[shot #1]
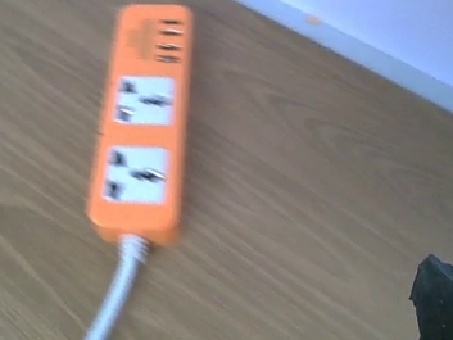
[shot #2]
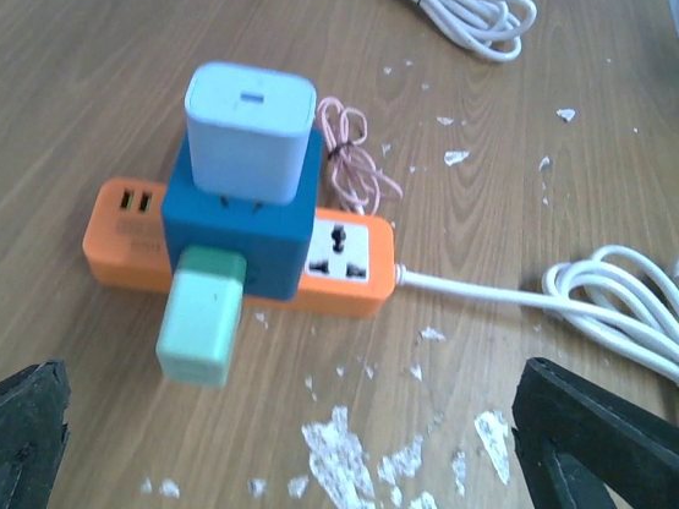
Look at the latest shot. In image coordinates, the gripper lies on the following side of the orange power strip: right.
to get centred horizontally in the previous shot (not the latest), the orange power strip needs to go right.
